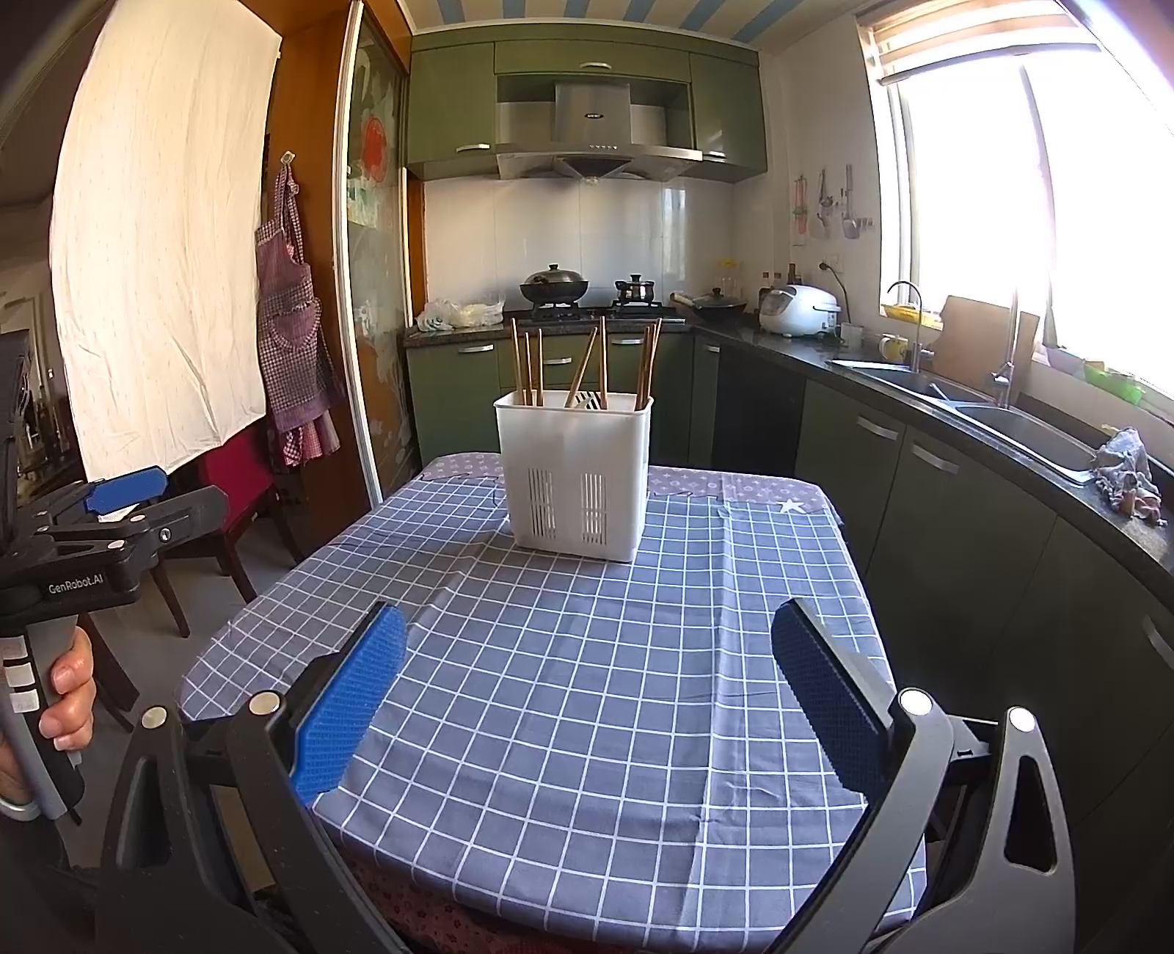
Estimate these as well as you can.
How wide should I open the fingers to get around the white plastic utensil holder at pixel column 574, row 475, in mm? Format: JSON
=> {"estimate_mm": 140}
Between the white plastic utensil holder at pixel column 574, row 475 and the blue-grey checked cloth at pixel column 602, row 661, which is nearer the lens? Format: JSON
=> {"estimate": "blue-grey checked cloth"}
